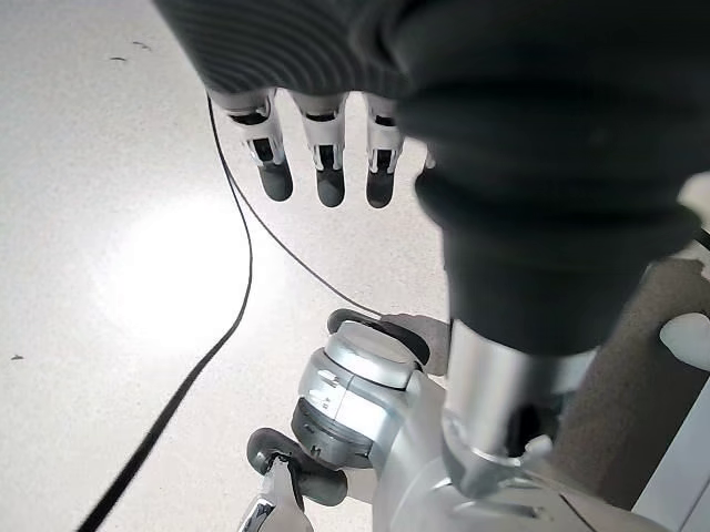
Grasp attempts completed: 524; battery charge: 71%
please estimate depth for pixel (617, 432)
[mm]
677 mm
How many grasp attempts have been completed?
524 grasp attempts have been completed.
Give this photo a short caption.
Looking down past a robot's hand
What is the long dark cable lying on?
The cable is lying on the pale, speckled floor.
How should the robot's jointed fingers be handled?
Handle the fingers gently and avoid bending their joints by force, as they could be damaged.
